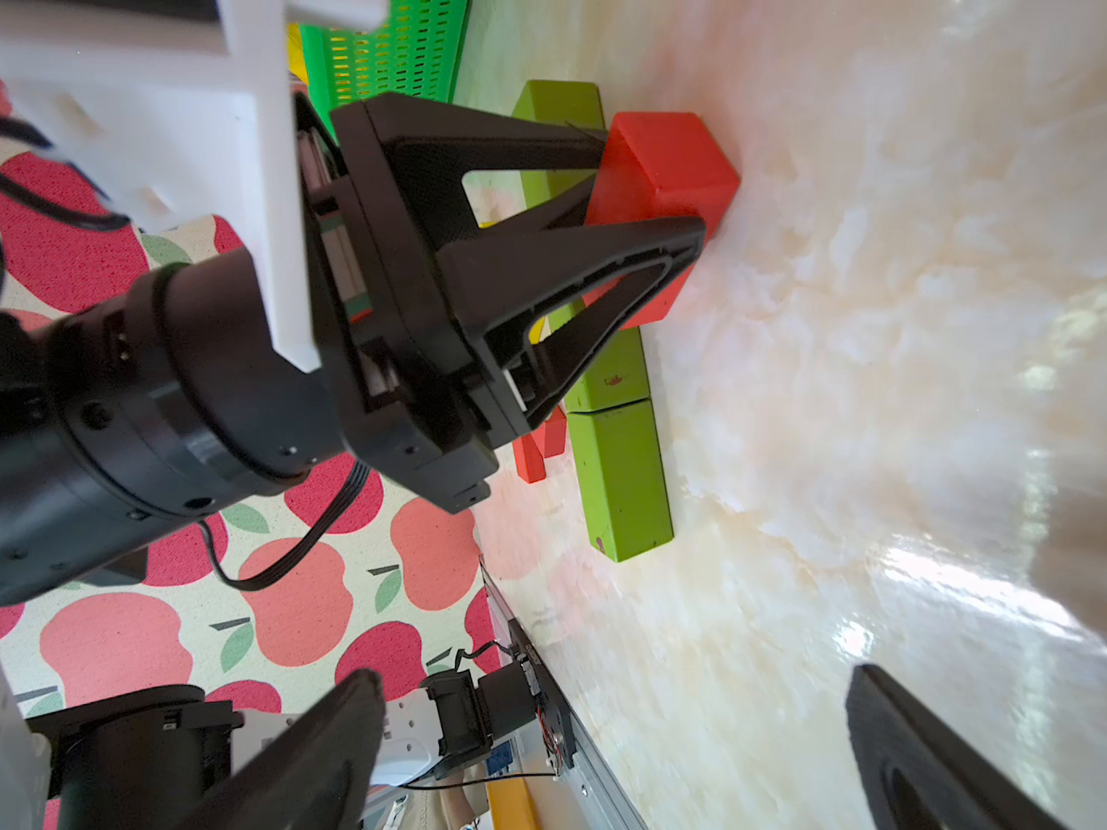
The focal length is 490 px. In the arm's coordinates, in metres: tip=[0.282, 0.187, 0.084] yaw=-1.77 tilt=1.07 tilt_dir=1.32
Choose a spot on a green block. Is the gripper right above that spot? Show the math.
Green block: at (613, 436)
Spot straight below the gripper: (871, 565)
Error right in the image ≈ -0.102 m
Error up in the image ≈ -0.002 m
Image right, in the arm's axes = (cos(yaw), sin(yaw)) = (cos(-1.77), sin(-1.77)) = (-0.198, -0.980)
Image up, in the arm's axes = (-sin(yaw), cos(yaw)) = (0.980, -0.198)
Move = error right × image right + error up × image up = -0.102 × (-0.198, -0.980) + (-0.002) × (0.980, -0.198) = (0.018, 0.100) m
Target = tip + move = (0.282, 0.187) + (0.018, 0.100) = (0.300, 0.287) m
Distance to move = √(0.018² + 0.100²) = 0.102 m
Lined up (within 0.02 m)? 0.102 ≥ 0.02, so no
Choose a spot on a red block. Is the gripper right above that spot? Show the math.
Red block: at (666, 173)
Spot straight below the gripper: (871, 565)
Error right in the image ≈ -0.063 m
Error up in the image ≈ 0.088 m
Image right, in the arm's axes = (cos(yaw), sin(yaw)) = (cos(-1.77), sin(-1.77)) = (-0.198, -0.980)
Image up, in the arm's axes = (-sin(yaw), cos(yaw)) = (0.980, -0.198)
Move = error right × image right + error up × image up = -0.063 × (-0.198, -0.980) + 0.088 × (0.980, -0.198) = (0.099, 0.044) m
Target = tip + move = (0.282, 0.187) + (0.099, 0.044) = (0.381, 0.231) m
Distance to move = √(0.099² + 0.044²) = 0.108 m
Lined up (within 0.02 m)? 0.108 ≥ 0.02, so no
